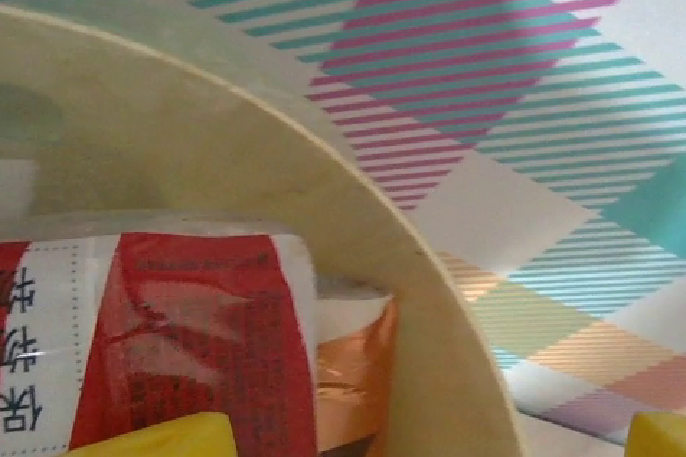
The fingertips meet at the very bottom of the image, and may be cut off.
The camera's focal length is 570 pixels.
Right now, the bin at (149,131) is 14.2 centimeters from the gripper tips.
